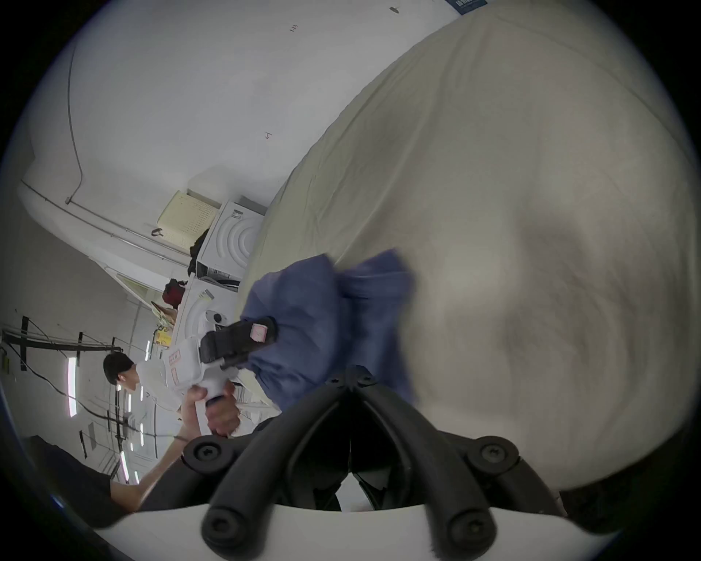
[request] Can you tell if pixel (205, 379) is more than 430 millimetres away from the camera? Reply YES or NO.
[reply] NO.
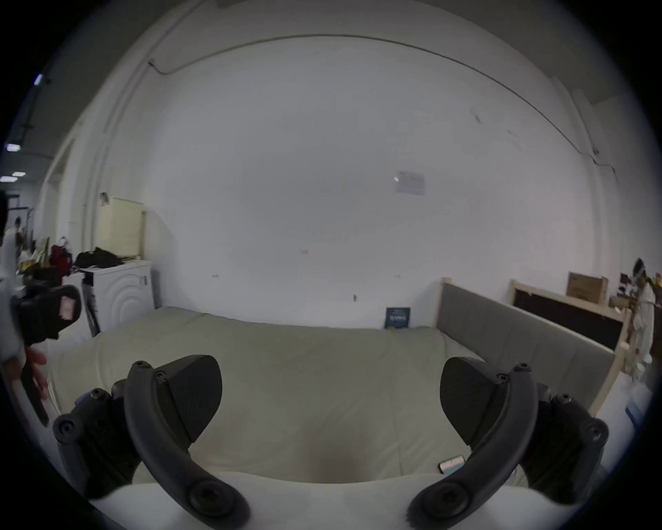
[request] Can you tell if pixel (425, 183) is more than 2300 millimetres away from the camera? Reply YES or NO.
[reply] NO.
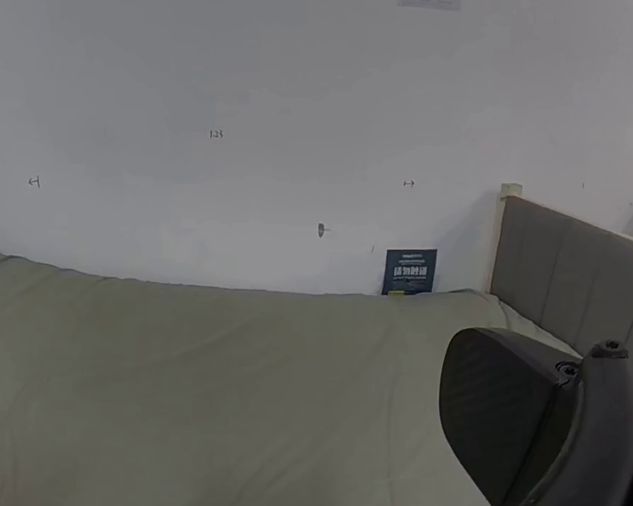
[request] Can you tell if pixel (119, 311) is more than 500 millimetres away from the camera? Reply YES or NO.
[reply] YES.
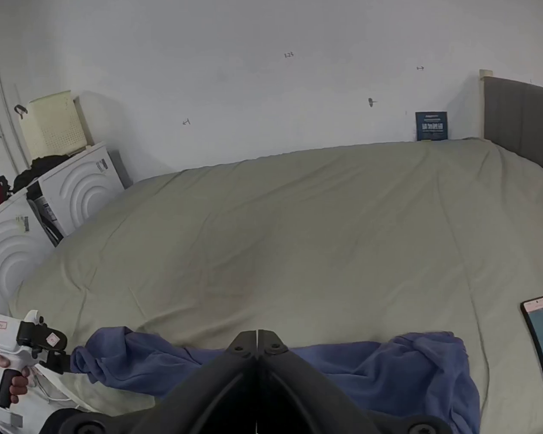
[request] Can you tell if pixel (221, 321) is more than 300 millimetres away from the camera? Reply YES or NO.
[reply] YES.
